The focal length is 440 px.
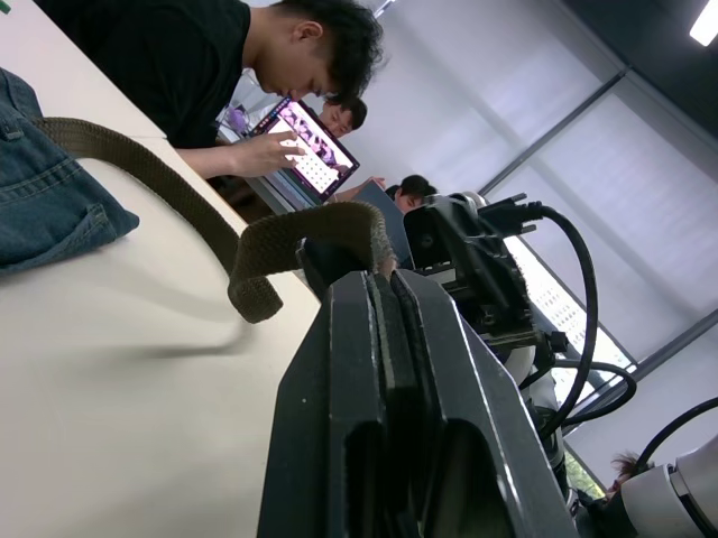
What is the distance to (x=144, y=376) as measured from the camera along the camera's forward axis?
0.259 m

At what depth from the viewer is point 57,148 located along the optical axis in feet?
1.044

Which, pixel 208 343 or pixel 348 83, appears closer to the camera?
pixel 208 343

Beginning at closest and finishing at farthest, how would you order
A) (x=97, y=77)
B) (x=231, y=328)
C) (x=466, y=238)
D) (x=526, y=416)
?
1. (x=526, y=416)
2. (x=466, y=238)
3. (x=231, y=328)
4. (x=97, y=77)

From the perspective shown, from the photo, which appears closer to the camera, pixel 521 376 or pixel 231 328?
pixel 521 376

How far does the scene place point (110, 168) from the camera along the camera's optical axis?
16.93 inches

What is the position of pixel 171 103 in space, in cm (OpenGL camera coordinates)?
(-35.1, 31.5, -83.1)

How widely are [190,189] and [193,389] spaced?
0.275 m

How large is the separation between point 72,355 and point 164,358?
0.207 ft

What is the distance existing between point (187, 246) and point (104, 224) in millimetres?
121

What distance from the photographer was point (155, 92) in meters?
0.820

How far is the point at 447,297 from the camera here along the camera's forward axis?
7.5 cm

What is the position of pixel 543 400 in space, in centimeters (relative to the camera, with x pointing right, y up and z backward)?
(12.6, -8.8, -29.3)

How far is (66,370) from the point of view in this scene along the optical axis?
219 millimetres

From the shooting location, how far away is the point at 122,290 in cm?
30.5

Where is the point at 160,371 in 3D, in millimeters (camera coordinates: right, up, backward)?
(-122, -64, -274)

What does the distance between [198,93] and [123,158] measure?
1.606ft

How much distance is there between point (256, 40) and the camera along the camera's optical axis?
3.141 feet

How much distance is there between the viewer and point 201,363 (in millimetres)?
312

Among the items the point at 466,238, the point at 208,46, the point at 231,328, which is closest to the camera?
the point at 466,238

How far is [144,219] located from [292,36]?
71.4 cm

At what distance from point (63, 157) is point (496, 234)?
1.012 feet

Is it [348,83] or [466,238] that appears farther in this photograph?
[348,83]
